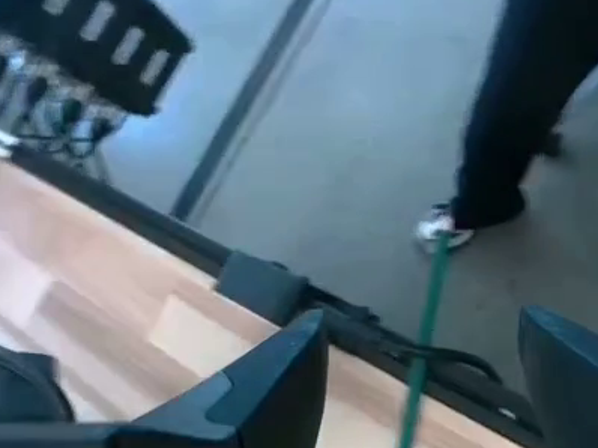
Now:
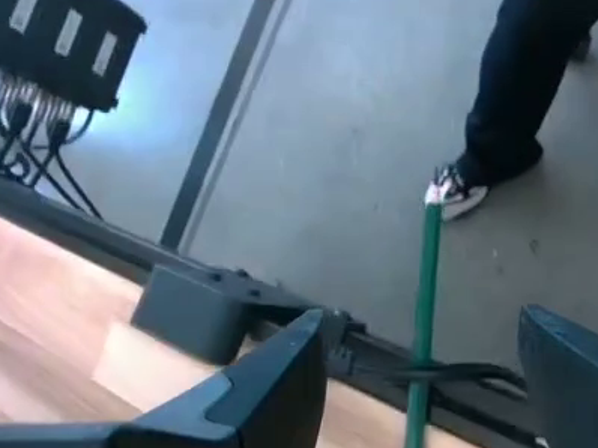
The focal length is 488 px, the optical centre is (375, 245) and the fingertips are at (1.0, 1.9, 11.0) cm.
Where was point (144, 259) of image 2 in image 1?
[205, 248]
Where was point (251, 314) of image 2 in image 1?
[306, 293]
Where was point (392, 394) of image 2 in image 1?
[396, 368]
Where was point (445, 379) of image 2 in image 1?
[438, 360]
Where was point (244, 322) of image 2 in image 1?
[300, 298]
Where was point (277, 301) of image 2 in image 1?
[319, 288]
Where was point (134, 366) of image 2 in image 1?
[186, 332]
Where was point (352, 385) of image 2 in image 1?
[363, 358]
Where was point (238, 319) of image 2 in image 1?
[297, 295]
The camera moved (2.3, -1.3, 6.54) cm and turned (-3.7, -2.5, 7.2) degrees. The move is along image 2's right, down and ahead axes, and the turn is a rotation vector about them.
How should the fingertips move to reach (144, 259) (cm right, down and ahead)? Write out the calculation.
In image 1: (205, 248)
Lens distortion: small
Without the rotation = (205, 248) rotated by (3.7, 2.5, -7.2) degrees = (228, 236)
Disparity in x = 228 - 144 = 84 px
Pixels from centre = 228 - 375 = -147 px
Depth = (focal length * move right - pixels from centre * move ahead) / disparity = (488 * 2.3 - (-147) * 6.54) / 84 = (1122.4 - (-961.38)) / 84 = 2083.78 / 84 = 24.8 cm
Right of the camera = (x - centre x) * depth / focal length = (144 - 375) * 24.8 / 488 = -11.7 cm
Down from the camera = (y - centre y) * depth / focal length = (259 - 245) * 24.8 / 488 = 0.7 cm
From the fingertips = (right, down, depth) - fingertips = (-11.7, 0.7, 24.8) - (1.0, 1.9, 11.0) = (-12.7, -1.2, 13.8) cm
Is that point where the fingertips would close? no
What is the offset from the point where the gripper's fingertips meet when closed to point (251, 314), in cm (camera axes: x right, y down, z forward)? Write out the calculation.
In image 1: (306, 293)
Lens distortion: small
Without the rotation = (306, 293) rotated by (3.7, 2.5, -7.2) degrees = (332, 268)
Disparity in x = 332 - 251 = 81 px
Pixels from centre = 332 - 375 = -43 px
Depth = (focal length * move right - pixels from centre * move ahead) / disparity = (488 * 2.3 - (-43) * 6.54) / 81 = (1122.4 - (-281.22)) / 81 = 1403.62 / 81 = 17.3 cm
Right of the camera = (x - centre x) * depth / focal length = (251 - 375) * 17.3 / 488 = -4.4 cm
Down from the camera = (y - centre y) * depth / focal length = (314 - 245) * 17.3 / 488 = 2.4 cm
From the fingertips = (right, down, depth) - fingertips = (-4.4, 2.4, 17.3) - (1.0, 1.9, 11.0) = (-5.4, 0.5, 6.3) cm
Is that point where the fingertips would close? no
